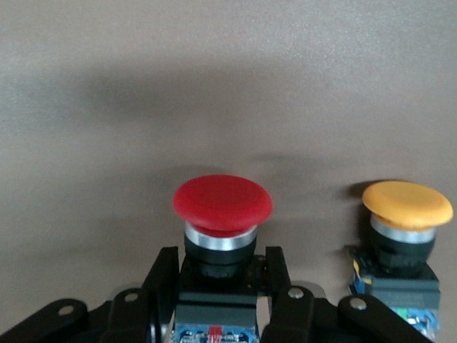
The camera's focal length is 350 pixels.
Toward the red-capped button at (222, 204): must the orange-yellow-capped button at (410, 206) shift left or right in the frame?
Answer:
left
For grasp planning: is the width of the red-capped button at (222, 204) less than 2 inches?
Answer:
yes
